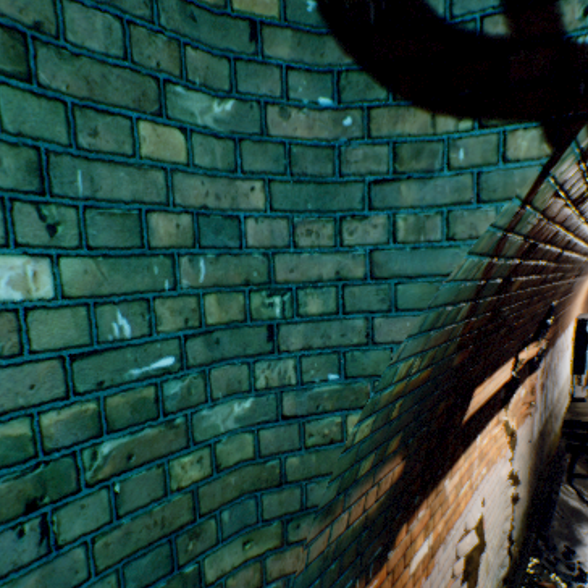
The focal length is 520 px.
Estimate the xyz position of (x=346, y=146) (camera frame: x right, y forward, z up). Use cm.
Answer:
(14, 145, 38)

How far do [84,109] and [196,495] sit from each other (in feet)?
2.85

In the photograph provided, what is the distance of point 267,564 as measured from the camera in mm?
1368

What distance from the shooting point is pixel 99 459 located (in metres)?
1.02

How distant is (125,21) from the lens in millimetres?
1133

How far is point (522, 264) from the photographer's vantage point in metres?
2.36

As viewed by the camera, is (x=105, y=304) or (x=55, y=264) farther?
(x=105, y=304)

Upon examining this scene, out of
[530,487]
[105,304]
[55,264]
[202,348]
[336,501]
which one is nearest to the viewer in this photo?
[55,264]

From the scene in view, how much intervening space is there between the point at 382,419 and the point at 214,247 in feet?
2.75

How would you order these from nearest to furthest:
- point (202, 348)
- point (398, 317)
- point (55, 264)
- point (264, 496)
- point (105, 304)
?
1. point (55, 264)
2. point (105, 304)
3. point (202, 348)
4. point (264, 496)
5. point (398, 317)

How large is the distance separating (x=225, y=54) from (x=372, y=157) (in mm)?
444

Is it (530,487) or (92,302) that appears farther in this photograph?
(530,487)

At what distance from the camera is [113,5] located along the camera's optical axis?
1115mm

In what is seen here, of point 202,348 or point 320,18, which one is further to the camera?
point 320,18

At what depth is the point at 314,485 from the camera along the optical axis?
144 centimetres

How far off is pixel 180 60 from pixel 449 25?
2.31ft

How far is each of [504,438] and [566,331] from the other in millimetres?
6155

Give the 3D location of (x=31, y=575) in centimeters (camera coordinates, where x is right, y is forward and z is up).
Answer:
(-47, 88, -51)

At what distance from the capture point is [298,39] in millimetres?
1421

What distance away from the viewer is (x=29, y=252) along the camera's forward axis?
3.06ft

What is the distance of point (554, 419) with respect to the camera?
29.3 feet

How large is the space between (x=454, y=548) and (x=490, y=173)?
277 centimetres

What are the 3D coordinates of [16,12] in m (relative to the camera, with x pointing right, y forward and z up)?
(-0.47, 0.95, 0.47)
